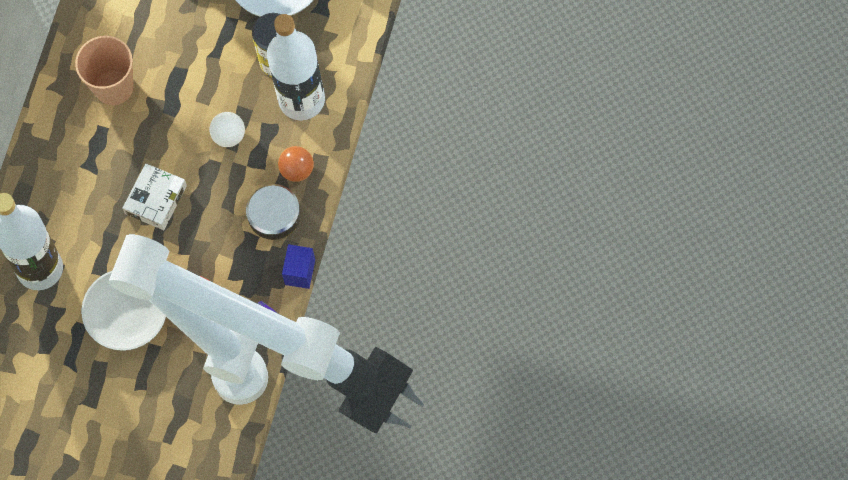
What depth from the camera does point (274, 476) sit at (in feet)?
16.926

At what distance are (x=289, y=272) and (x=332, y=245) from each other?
105.1 cm

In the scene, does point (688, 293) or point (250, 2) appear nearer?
point (250, 2)

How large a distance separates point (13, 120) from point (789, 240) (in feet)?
4.989

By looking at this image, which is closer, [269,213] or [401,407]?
[269,213]

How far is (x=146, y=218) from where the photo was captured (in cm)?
433.0

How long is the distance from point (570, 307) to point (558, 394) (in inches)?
6.95

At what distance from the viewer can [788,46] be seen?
5405mm

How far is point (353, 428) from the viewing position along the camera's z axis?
204.07 inches

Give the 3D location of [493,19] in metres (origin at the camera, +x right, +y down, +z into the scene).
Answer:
(0.140, -0.443, 5.455)

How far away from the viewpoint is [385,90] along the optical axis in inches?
213.17

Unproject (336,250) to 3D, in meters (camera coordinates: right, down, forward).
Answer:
(-0.171, 0.021, 5.306)

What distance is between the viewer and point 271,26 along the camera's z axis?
4.328m

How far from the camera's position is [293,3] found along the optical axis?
4.467m

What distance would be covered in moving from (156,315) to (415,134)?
1206 mm

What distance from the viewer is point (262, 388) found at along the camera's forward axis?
166.59 inches

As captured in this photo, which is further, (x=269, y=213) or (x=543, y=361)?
(x=543, y=361)
